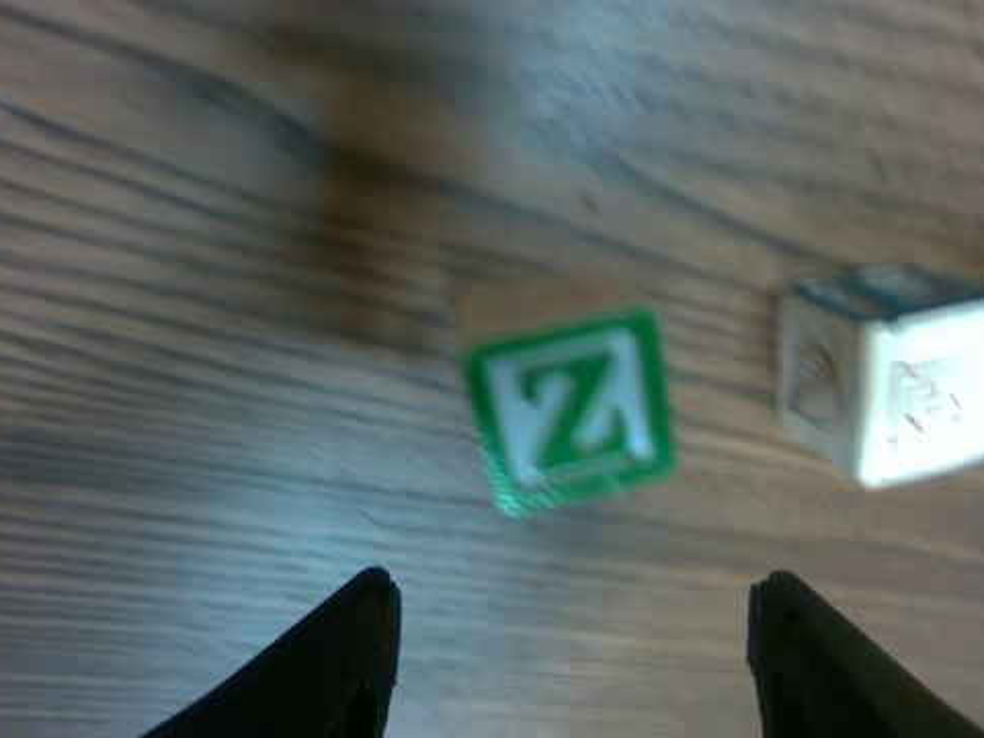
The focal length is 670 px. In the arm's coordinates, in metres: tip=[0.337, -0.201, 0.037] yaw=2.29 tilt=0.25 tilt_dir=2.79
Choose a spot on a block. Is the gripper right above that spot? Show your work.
Block: at (900, 335)
Going straight down, the gripper lands at: (519, 464)
Offset right in the picture ~ 0.059 m
Offset up in the picture ~ 0.034 m
Picture right, in the arm's axes = (cos(yaw), sin(yaw)) = (cos(2.29), sin(2.29)) = (-0.659, 0.752)
Picture up, in the arm's axes = (-sin(yaw), cos(yaw)) = (-0.752, -0.659)
Move = offset right * picture right + offset up * picture up = 0.059 * (-0.659, 0.752) + 0.034 * (-0.752, -0.659) = (-0.064, 0.022) m
Goal = tip + move = (0.337, -0.201) + (-0.064, 0.022) = (0.273, -0.179) m
Length of the move = sqrt((-0.064)**2 + 0.022**2) = 0.068 m
Lined up (within 0.02 m)? 0.068 >= 0.02, so no
